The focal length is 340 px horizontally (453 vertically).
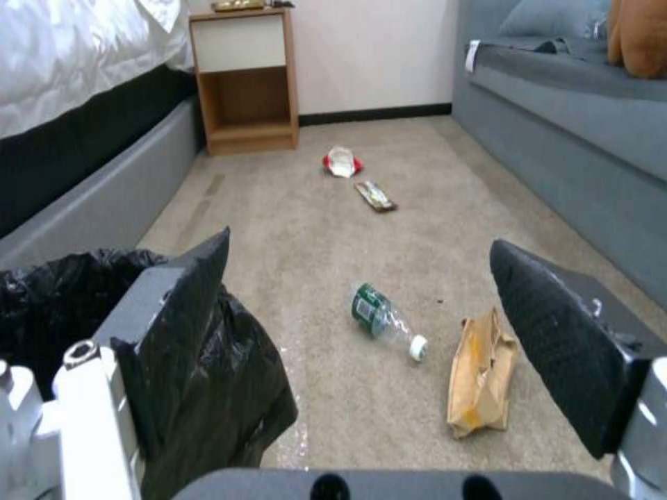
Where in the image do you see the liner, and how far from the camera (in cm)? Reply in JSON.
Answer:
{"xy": [229, 389], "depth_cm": 26.9}

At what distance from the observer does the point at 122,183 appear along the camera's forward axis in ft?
3.02

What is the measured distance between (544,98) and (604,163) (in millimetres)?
262

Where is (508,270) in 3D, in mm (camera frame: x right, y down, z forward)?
(64, 6, 121)

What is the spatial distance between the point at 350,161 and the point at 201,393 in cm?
110.0

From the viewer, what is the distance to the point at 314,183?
1.25 metres

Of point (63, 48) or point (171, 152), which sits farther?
point (171, 152)

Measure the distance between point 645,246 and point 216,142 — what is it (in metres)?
1.49

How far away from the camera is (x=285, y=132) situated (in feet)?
5.08

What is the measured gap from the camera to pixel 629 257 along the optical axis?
0.73 meters

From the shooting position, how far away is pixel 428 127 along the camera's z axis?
1693 millimetres

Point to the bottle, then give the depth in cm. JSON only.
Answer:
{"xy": [381, 319], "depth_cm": 63.2}

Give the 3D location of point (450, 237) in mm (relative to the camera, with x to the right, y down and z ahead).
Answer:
(324, -22, 920)

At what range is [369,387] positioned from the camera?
58.0 cm

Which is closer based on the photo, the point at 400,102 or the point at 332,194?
the point at 332,194

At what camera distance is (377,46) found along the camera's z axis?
171.1 cm

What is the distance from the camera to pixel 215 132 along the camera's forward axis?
1.57m

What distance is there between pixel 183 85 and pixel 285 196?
728 mm

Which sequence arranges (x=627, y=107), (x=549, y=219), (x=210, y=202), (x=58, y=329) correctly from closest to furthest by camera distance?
(x=58, y=329)
(x=627, y=107)
(x=549, y=219)
(x=210, y=202)
